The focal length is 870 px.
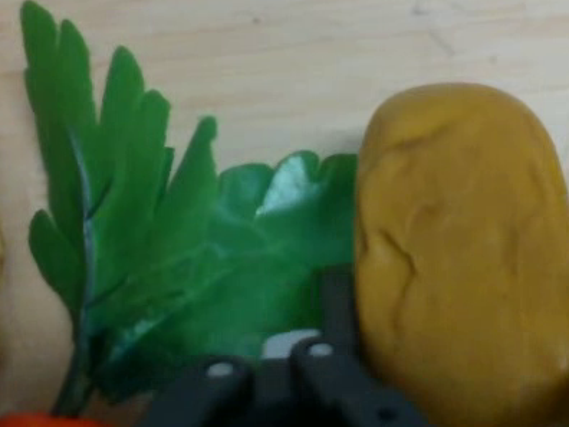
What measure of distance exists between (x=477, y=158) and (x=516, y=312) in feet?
0.11

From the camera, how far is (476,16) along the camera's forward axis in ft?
0.82

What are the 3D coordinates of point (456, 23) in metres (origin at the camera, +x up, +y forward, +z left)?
(0.055, 0.251, -0.050)

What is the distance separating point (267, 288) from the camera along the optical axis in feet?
0.70

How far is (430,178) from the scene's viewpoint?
17.1 centimetres

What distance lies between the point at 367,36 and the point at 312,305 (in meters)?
0.09

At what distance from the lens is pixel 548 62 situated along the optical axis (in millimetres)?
244

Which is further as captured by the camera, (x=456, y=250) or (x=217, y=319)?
(x=217, y=319)

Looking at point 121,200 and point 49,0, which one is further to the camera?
point 49,0

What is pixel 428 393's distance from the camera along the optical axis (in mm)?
156

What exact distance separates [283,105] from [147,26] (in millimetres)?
49

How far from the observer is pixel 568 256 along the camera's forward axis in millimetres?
163

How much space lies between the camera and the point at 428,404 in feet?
0.51

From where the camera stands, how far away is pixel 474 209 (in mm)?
166

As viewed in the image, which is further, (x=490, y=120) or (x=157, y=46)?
(x=157, y=46)

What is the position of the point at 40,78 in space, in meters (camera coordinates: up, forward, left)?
(0.033, 0.218, 0.060)

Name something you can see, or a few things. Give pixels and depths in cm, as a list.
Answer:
- mustard-brown potato [464,246]: 16.3 cm
